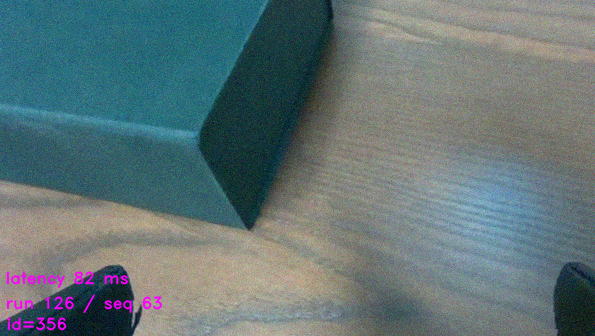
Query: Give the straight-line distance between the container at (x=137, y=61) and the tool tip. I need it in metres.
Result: The gap is 0.160 meters.
